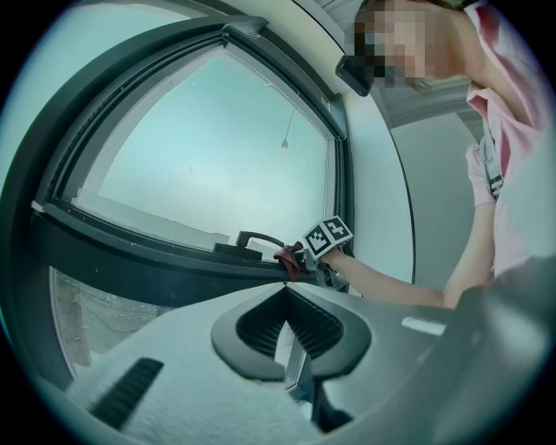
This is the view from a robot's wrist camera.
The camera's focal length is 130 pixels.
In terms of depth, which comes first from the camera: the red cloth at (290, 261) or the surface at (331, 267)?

surface at (331, 267)

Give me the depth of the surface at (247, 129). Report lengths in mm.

359

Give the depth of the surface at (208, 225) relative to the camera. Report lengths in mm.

276

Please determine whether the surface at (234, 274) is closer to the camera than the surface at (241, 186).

yes

